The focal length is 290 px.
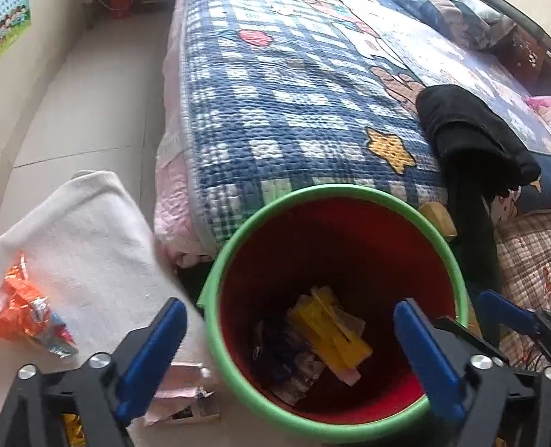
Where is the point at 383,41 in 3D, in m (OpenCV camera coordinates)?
(0.334, -0.582, 0.740)

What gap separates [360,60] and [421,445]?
74.1cm

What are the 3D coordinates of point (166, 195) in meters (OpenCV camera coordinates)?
(-0.132, -0.033, 0.331)

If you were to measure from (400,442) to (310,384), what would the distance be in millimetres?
175

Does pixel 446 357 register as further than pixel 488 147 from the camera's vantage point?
No

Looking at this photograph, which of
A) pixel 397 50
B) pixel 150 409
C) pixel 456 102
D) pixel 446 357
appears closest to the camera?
pixel 446 357

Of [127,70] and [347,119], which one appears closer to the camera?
[347,119]

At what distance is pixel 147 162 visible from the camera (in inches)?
35.28

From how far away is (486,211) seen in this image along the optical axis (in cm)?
41.6

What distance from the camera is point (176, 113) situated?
15.10 inches

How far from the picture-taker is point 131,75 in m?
1.11

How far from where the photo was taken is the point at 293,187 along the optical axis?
321 mm

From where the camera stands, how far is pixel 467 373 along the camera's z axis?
0.221 ft

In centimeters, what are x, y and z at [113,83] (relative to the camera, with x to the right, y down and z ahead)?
(-75.6, -64.4, 106.5)

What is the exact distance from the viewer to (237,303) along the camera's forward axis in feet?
0.96

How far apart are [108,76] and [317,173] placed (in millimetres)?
1309

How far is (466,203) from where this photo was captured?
411 mm

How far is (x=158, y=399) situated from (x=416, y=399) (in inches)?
8.40

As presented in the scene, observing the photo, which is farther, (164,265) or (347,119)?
(347,119)

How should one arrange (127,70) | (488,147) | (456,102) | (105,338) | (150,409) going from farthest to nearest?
(127,70) > (456,102) > (488,147) > (105,338) > (150,409)

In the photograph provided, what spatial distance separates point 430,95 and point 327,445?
57.6cm

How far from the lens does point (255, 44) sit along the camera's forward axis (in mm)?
489

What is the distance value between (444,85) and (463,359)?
550 millimetres
